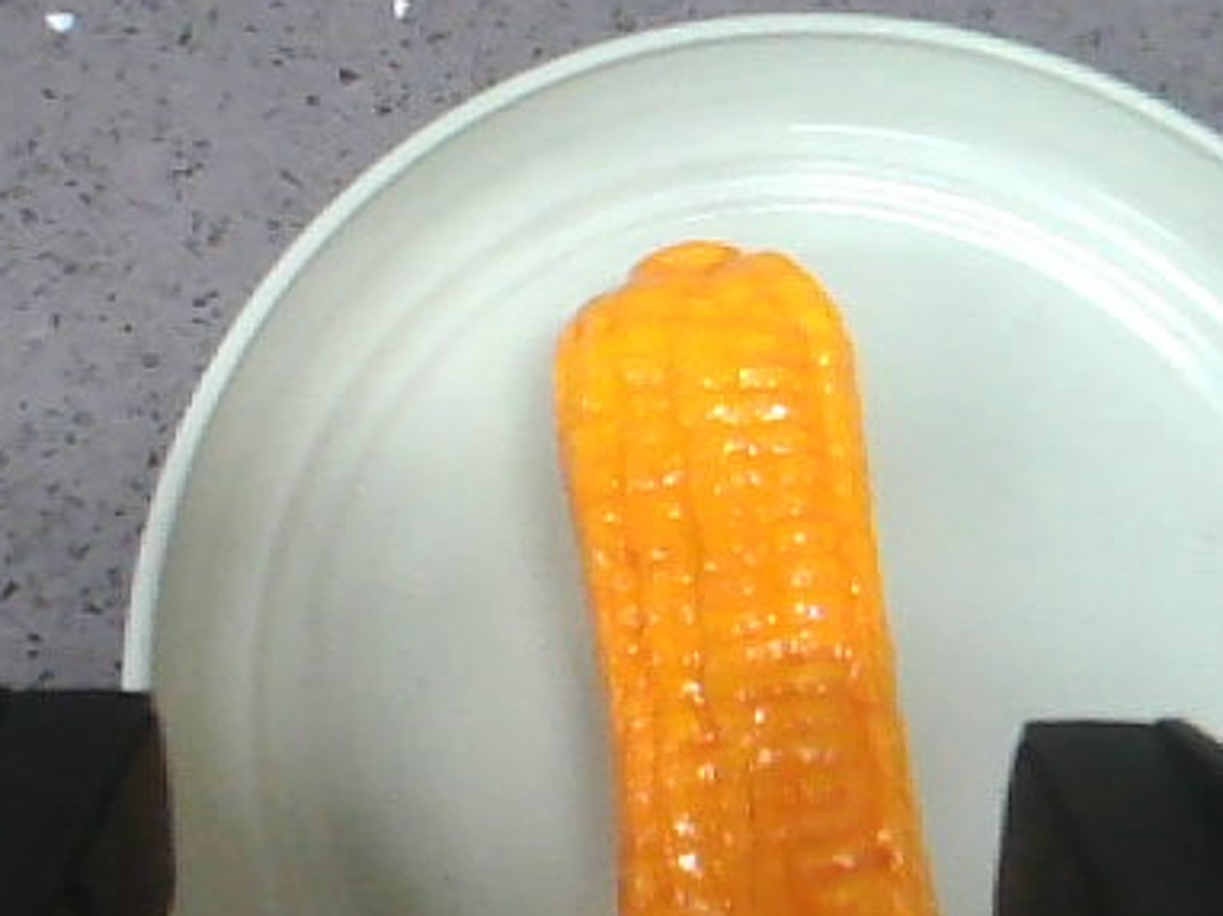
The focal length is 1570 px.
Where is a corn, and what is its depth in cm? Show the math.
Position in the image: (776, 907)
Edges: (617, 784), (903, 751)
Span in the image = sqrt((903 - 617)**2 + (784 - 751)**2) = 288 px
Actual span ~ 3.6 cm
Distance = focal length * actual span / span in the image = 1570 * 3.6 / 288 = 19.6 cm
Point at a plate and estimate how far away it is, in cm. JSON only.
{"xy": [1189, 475], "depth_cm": 24.4}
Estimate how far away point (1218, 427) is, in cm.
24.4
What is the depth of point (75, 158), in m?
0.256
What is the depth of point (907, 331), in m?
0.250
